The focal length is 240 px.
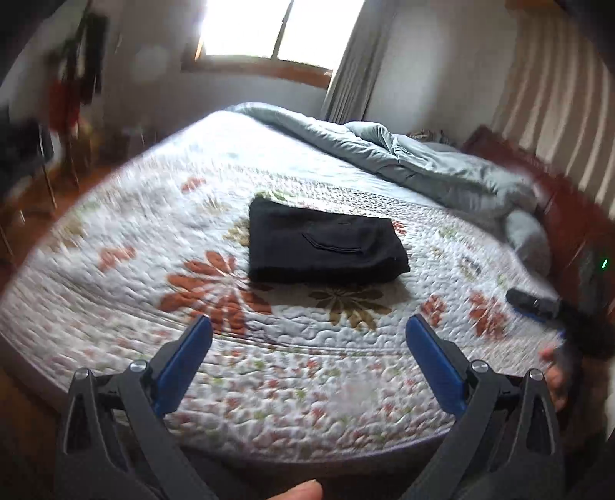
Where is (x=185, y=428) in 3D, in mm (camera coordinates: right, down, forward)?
(-141, 202, 183)

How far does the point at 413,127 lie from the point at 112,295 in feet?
8.359

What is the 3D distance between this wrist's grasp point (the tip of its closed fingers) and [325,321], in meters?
0.239

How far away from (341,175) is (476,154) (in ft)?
4.923

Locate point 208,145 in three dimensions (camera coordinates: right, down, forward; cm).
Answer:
(-43.7, -46.3, 87.9)

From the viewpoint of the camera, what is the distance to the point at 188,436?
0.176 meters

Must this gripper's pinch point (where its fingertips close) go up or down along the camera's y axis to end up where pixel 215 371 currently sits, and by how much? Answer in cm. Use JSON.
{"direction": "down", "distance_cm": 11.6}

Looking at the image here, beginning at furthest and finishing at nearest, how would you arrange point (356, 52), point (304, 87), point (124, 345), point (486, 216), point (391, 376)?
point (304, 87) → point (356, 52) → point (486, 216) → point (391, 376) → point (124, 345)

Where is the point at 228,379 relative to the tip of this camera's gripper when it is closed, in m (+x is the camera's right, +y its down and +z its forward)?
(-0.100, 0.123, 0.118)

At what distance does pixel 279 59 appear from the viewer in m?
1.578

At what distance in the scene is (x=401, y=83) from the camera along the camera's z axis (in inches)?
65.33

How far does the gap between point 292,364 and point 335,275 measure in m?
0.168

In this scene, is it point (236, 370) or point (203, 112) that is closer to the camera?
point (236, 370)

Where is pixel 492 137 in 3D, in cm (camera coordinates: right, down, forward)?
(153.2, -95.7, 133.1)

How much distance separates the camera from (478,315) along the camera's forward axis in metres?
0.443

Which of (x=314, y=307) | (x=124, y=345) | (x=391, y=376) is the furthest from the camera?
(x=314, y=307)

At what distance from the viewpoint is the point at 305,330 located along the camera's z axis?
0.337 metres

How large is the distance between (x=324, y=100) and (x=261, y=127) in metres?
0.868

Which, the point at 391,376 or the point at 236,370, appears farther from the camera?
the point at 391,376

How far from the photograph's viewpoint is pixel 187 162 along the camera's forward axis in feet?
2.286

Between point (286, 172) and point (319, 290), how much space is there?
22.34 inches

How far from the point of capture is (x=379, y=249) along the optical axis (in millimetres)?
427

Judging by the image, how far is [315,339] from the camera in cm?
33.0

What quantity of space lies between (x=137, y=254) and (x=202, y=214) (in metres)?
0.185

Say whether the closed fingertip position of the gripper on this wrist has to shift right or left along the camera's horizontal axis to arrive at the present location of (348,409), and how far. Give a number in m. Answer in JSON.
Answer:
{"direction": "right", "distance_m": 0.051}

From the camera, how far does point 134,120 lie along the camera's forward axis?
1.580 metres

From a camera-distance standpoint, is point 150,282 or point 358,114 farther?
point 358,114
